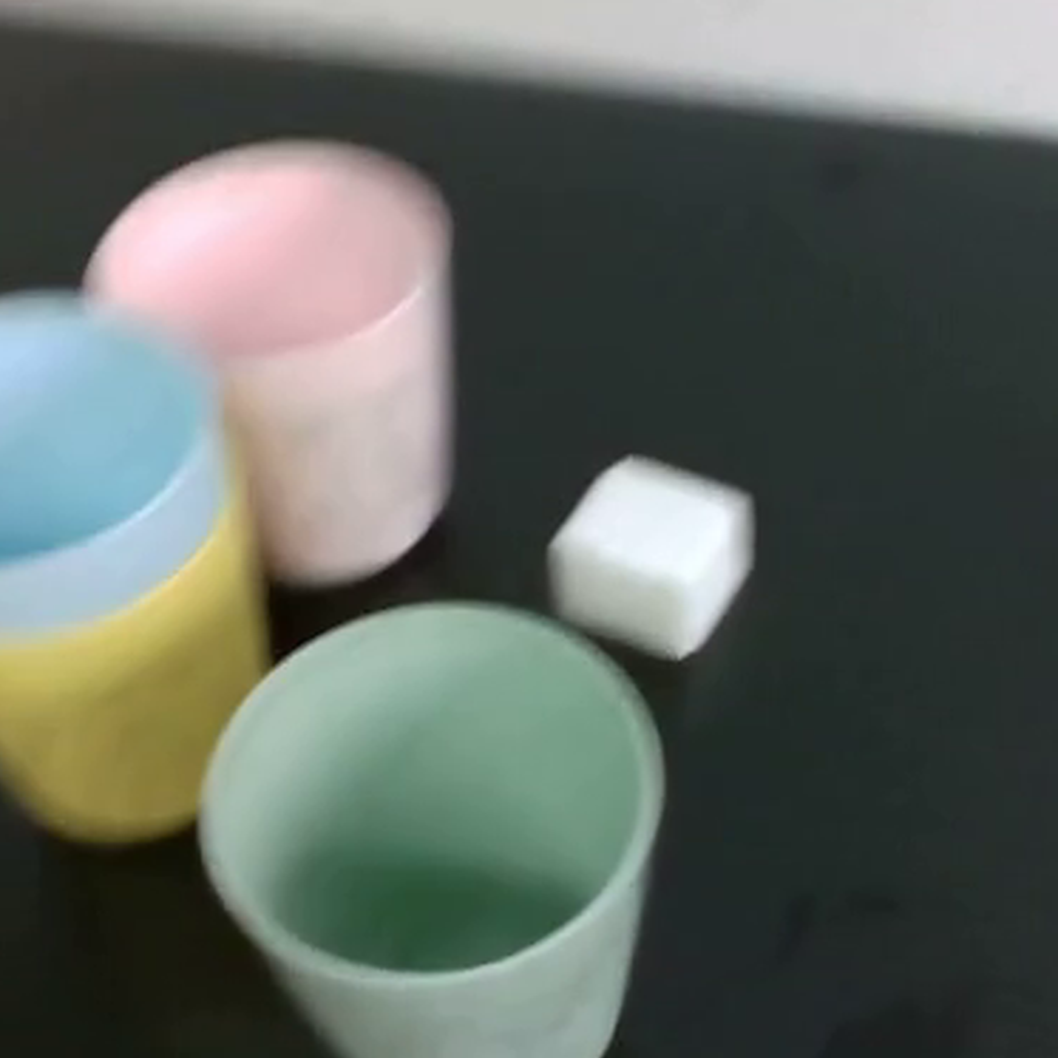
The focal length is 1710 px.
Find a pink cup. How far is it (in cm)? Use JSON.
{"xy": [293, 259], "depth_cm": 43.0}
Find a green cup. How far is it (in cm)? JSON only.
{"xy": [432, 798], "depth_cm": 34.7}
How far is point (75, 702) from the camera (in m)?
0.344
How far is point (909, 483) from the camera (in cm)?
44.6
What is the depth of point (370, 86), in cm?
57.6
